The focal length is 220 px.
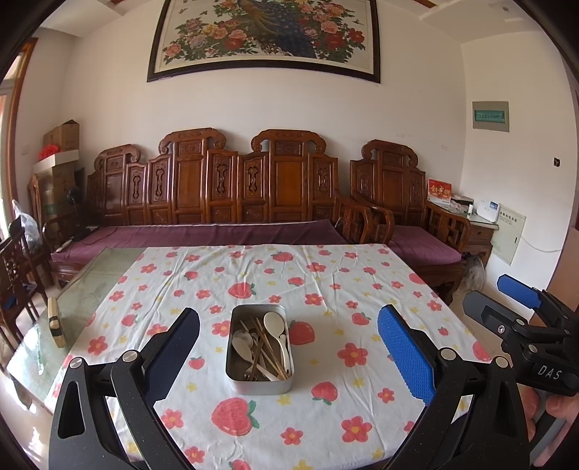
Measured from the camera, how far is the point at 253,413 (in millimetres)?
304

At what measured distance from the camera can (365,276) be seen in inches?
28.85

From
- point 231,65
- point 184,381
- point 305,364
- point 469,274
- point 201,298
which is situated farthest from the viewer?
point 469,274

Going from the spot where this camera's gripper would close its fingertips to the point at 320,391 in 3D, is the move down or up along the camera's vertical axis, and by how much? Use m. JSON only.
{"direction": "down", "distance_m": 0.239}

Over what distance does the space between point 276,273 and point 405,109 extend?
169.6 cm

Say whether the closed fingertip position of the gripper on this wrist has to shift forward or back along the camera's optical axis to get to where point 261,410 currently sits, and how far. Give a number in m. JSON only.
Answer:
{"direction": "forward", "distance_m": 0.181}

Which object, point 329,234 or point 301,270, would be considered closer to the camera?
point 301,270

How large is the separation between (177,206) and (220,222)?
1.139 feet

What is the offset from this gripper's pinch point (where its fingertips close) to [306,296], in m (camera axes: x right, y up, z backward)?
(0.050, -0.110, -0.495)

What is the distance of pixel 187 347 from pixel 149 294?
615 mm

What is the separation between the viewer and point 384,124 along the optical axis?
1.441m

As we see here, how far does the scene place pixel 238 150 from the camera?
1.448 m

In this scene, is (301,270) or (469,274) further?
(469,274)

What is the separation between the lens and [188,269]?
720 mm

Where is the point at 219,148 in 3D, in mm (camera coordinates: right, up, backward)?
(-480, 678, -1386)

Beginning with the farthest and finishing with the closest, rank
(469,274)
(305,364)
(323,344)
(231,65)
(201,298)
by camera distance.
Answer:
(469,274), (231,65), (201,298), (323,344), (305,364)

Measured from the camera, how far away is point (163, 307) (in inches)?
21.05

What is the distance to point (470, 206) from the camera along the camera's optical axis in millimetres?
1454

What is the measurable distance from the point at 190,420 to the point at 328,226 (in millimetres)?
1320

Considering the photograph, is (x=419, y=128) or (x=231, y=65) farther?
(x=419, y=128)

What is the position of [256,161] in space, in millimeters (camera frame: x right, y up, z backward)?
(-222, 579, -1441)

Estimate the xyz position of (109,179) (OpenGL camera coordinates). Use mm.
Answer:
(-1465, 544, -1316)

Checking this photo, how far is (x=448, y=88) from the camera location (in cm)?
128.3

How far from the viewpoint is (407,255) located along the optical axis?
3.576 feet

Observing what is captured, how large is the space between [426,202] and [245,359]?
1.780 meters

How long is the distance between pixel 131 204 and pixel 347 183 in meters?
1.670

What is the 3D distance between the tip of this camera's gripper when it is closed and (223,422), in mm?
325
